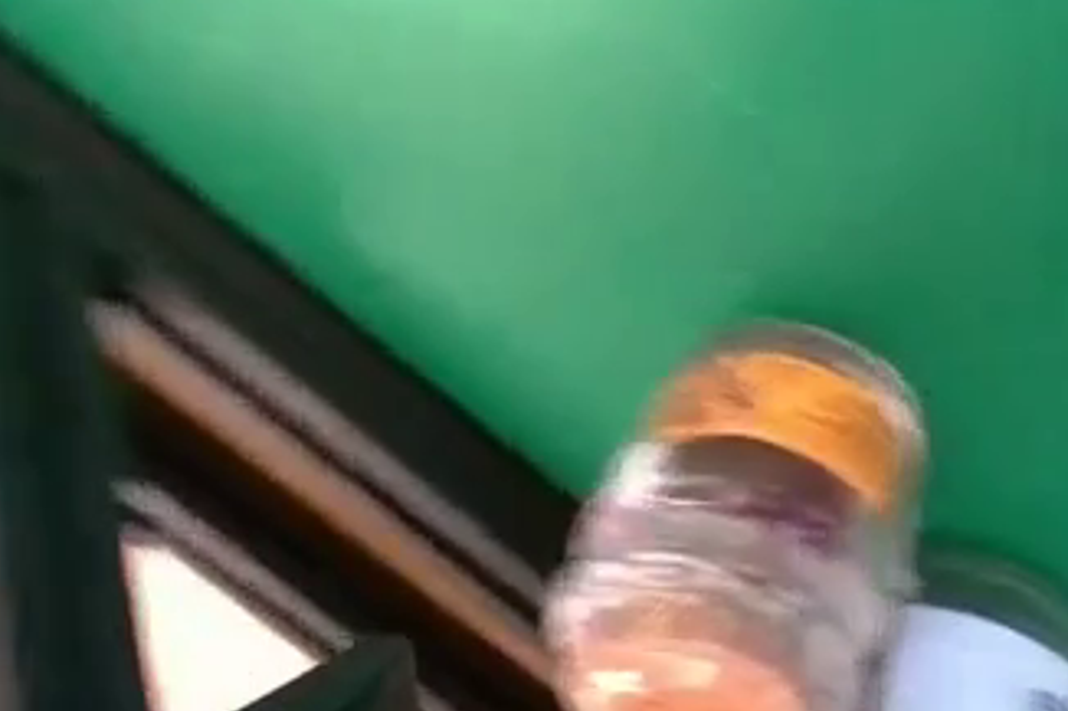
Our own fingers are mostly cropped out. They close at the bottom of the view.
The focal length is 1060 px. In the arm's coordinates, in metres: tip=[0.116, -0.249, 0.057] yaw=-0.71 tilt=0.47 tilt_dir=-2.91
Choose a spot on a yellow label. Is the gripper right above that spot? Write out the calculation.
Yellow label: at (771, 398)
Spot straight below the gripper: (758, 570)
Gap right in the image ≈ -0.005 m
Gap up in the image ≈ 0.004 m
Image right, in the arm's axes = (cos(yaw), sin(yaw)) = (cos(-0.71), sin(-0.71)) = (0.758, -0.652)
Image up, in the arm's axes = (-sin(yaw), cos(yaw)) = (0.652, 0.758)
Move = gap right × image right + gap up × image up = -0.005 × (0.758, -0.652) + 0.004 × (0.652, 0.758) = (-0.001, 0.006) m
Target = tip + move = (0.116, -0.249) + (-0.001, 0.006) = (0.115, -0.243) m
Length of the move = √((-0.001)² + 0.006²) = 0.006 m
Lined up (within 0.02 m)? 0.006 < 0.02, so yes
